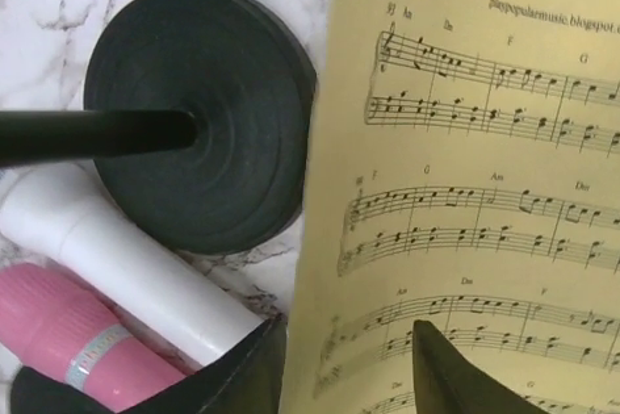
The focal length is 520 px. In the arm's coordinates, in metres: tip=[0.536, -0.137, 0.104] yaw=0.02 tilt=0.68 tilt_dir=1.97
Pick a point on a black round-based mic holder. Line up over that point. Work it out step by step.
Black round-based mic holder: pixel (197, 49)
Spot straight below the gripper: (398, 278)
Gap right in the image: about -0.084 m
Gap up in the image: about 0.089 m
Image right, in the arm's axes = (cos(yaw), sin(yaw)) = (cos(0.02), sin(0.02)) = (1.000, 0.020)
Image up, in the arm's axes = (-sin(yaw), cos(yaw)) = (-0.020, 1.000)
Move = gap right * image right + gap up * image up = -0.084 * (1.000, 0.020) + 0.089 * (-0.020, 1.000) = (-0.086, 0.087) m
New position = tip + move = (0.536, -0.137) + (-0.086, 0.087) = (0.450, -0.050) m
Length of the move = sqrt((-0.086)^2 + 0.087^2) = 0.122 m
Lined up already (within 0.02 m)? 0.122 >= 0.02, so no
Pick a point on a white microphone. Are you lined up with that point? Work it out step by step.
White microphone: pixel (50, 209)
Spot straight below the gripper: (398, 278)
Gap right in the image: about -0.155 m
Gap up in the image: about 0.023 m
Image right, in the arm's axes = (cos(yaw), sin(yaw)) = (cos(0.02), sin(0.02)) = (1.000, 0.020)
Image up, in the arm's axes = (-sin(yaw), cos(yaw)) = (-0.020, 1.000)
Move = gap right * image right + gap up * image up = -0.155 * (1.000, 0.020) + 0.023 * (-0.020, 1.000) = (-0.155, 0.020) m
New position = tip + move = (0.536, -0.137) + (-0.155, 0.020) = (0.381, -0.117) m
Length of the move = sqrt((-0.155)^2 + 0.020^2) = 0.156 m
Lined up (within 0.02 m)? 0.156 >= 0.02, so no
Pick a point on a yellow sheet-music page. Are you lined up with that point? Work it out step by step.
Yellow sheet-music page: pixel (549, 154)
Spot straight below the gripper: (398, 278)
Gap right in the image: about 0.053 m
Gap up in the image: about 0.048 m
Image right, in the arm's axes = (cos(yaw), sin(yaw)) = (cos(0.02), sin(0.02)) = (1.000, 0.020)
Image up, in the arm's axes = (-sin(yaw), cos(yaw)) = (-0.020, 1.000)
Move = gap right * image right + gap up * image up = 0.053 * (1.000, 0.020) + 0.048 * (-0.020, 1.000) = (0.052, 0.049) m
New position = tip + move = (0.536, -0.137) + (0.052, 0.049) = (0.588, -0.088) m
Length of the move = sqrt(0.052^2 + 0.049^2) = 0.071 m
Lined up (within 0.02 m)? 0.071 >= 0.02, so no
